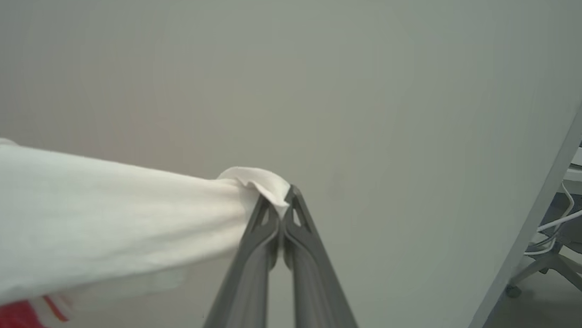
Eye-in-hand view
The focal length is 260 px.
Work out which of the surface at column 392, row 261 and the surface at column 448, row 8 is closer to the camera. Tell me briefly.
The surface at column 448, row 8.
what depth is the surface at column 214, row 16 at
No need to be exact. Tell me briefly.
Roughly 28 cm from the viewpoint.
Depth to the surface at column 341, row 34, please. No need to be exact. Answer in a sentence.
It's roughly 29 cm from the lens.
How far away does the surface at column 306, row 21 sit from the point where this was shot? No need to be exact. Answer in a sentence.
It's roughly 29 cm from the lens.
